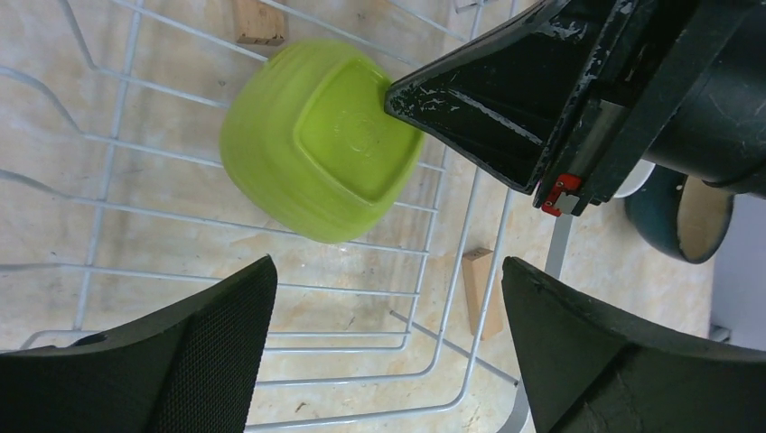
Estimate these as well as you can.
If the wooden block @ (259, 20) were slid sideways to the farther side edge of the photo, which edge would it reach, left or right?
right
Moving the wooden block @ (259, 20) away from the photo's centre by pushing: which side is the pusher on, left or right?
right
